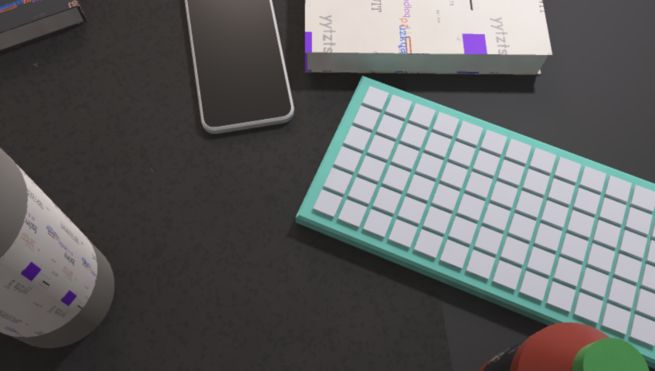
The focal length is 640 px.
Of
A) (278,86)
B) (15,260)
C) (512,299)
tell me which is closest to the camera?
(15,260)

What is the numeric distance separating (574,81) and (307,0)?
8.96 inches

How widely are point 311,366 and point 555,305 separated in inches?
6.63

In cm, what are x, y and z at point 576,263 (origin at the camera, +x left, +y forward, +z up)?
(-17.3, 44.2, -5.4)

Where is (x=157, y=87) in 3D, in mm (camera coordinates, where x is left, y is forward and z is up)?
(135, 505, 78)

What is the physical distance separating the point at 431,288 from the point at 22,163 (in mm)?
315

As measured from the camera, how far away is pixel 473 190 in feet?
1.504

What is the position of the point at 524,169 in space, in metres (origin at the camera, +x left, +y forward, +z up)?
(-0.146, 0.470, 0.012)

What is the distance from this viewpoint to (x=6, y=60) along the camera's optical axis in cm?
51.1

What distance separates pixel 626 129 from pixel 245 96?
302 mm

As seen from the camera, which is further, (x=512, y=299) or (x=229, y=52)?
(x=229, y=52)

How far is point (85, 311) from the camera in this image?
15.70 inches

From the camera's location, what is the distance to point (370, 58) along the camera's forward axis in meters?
0.501

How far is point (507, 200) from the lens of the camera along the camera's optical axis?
0.456 m

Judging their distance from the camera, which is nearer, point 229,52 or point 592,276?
point 592,276

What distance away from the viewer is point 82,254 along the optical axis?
0.376 m

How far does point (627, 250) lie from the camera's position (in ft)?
1.455

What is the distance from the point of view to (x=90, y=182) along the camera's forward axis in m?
0.470

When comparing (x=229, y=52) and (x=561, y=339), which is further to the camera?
(x=229, y=52)

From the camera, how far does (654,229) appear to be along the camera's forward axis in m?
0.450

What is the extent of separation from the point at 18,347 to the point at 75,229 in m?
0.107

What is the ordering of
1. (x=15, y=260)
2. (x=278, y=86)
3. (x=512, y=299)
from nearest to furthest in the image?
1. (x=15, y=260)
2. (x=512, y=299)
3. (x=278, y=86)

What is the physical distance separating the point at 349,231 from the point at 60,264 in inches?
7.47
